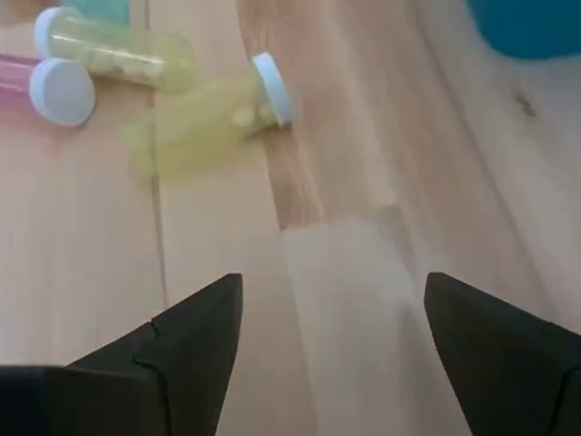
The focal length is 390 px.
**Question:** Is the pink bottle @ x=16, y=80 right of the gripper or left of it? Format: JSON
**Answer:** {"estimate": "left"}

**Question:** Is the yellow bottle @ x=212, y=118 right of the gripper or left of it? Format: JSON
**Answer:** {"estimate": "left"}

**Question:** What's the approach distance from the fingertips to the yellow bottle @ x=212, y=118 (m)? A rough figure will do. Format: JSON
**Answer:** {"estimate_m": 0.07}

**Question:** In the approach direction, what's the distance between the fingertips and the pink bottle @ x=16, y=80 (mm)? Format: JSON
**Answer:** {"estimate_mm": 75}

